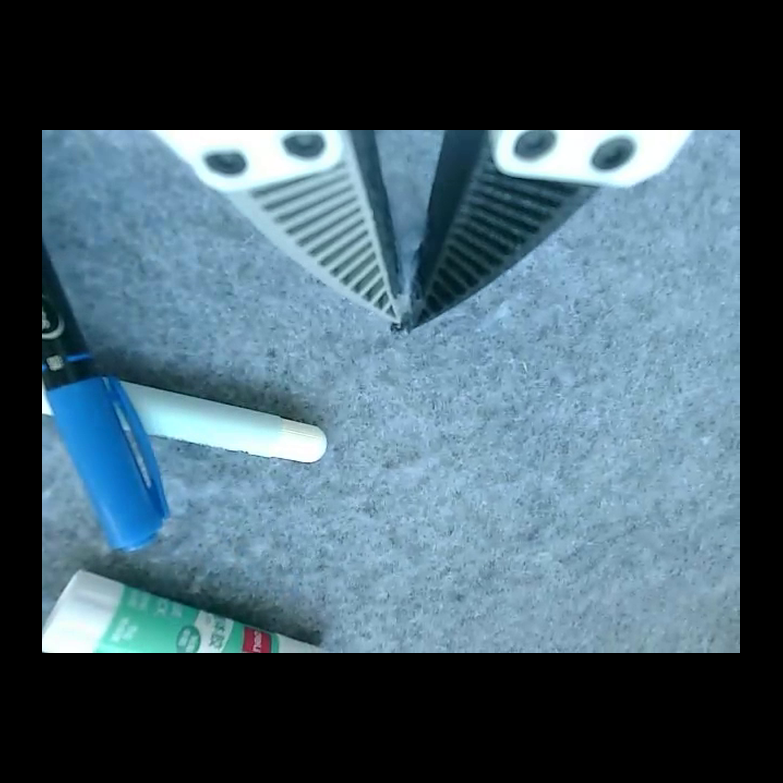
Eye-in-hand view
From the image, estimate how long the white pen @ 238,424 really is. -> About 51 mm.
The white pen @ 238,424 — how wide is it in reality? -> Best guess: 12 mm.
